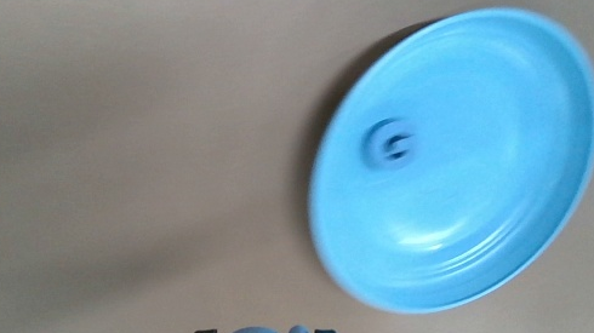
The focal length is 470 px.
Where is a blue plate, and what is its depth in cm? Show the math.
Position in the image: (457, 155)
Edges: (336, 280), (575, 41)
Span in pixels = √((575 - 336)² + (280 - 41)²) = 338 px
True span ≈ 19.8 cm
Distance from the camera = focal length · true span / span in pixels = 470 · 19.8 / 338 = 27.5 cm
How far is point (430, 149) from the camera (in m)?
0.291
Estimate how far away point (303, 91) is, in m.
0.258
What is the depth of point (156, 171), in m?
0.251
